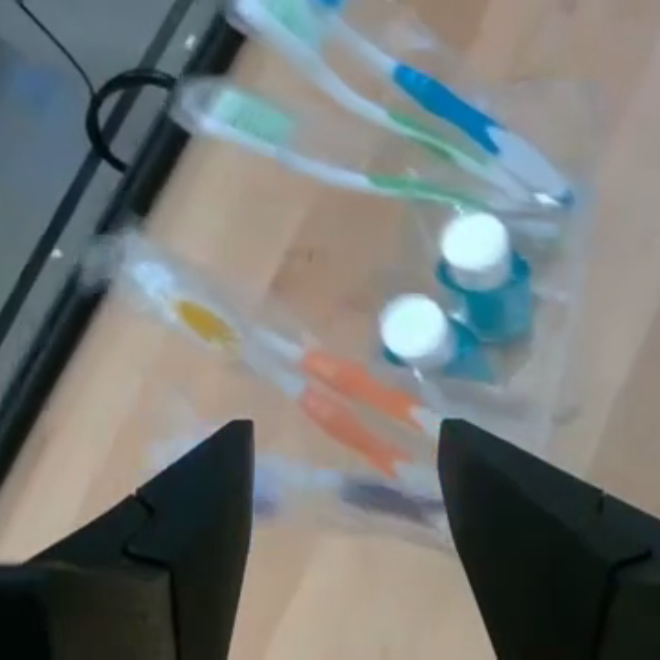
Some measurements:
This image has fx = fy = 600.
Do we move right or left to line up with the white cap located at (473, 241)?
Right
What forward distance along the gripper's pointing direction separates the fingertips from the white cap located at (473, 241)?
4 inches
